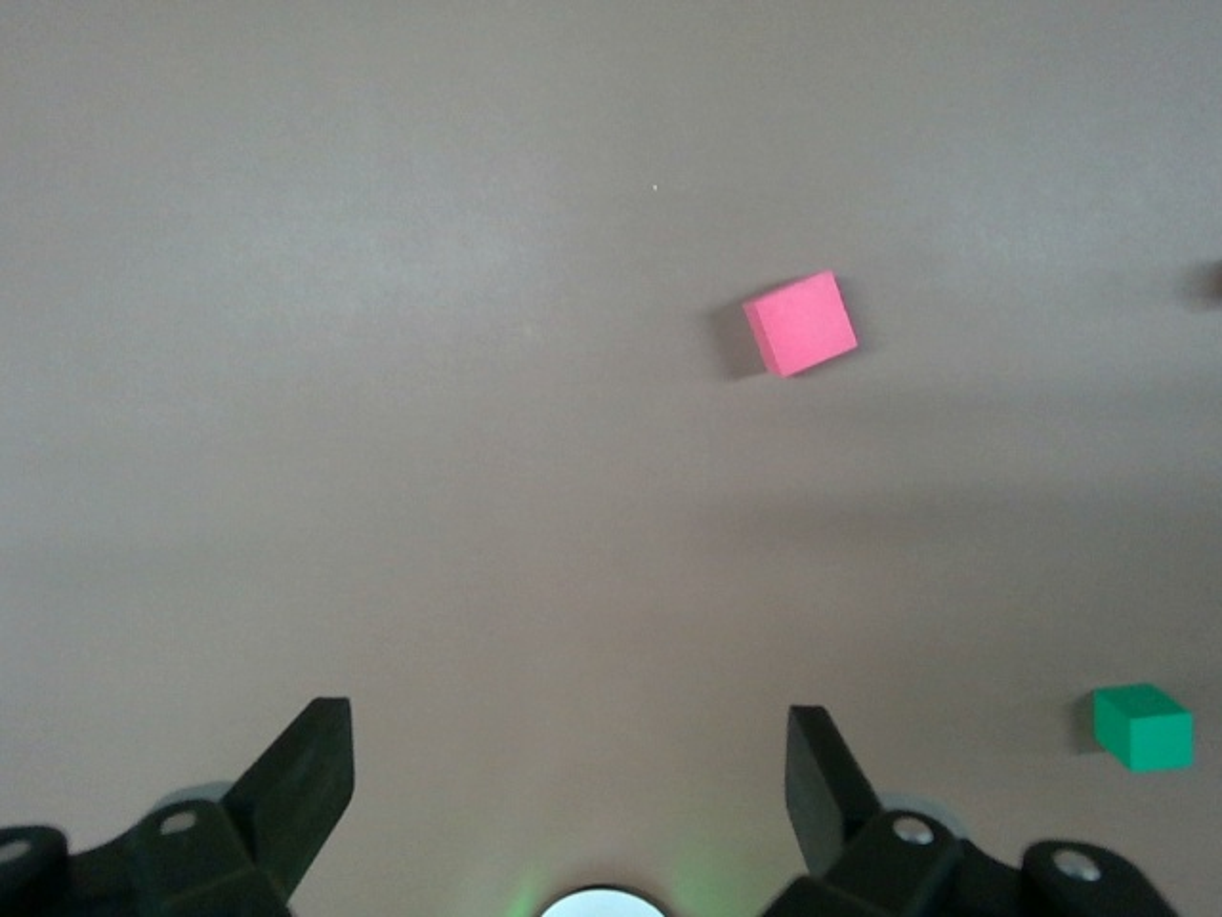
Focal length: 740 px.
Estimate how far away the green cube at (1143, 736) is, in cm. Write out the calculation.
True size ~ 7.2 cm
Endpoints: (1143, 684), (1143, 770)
Size in pixels = 770 - 684 = 86 px
Depth = focal length * true size / size in pixels = 740 * 7.2 / 86 = 62.0 cm
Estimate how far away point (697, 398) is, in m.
0.61
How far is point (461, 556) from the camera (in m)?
0.64
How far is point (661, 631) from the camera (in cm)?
65.1
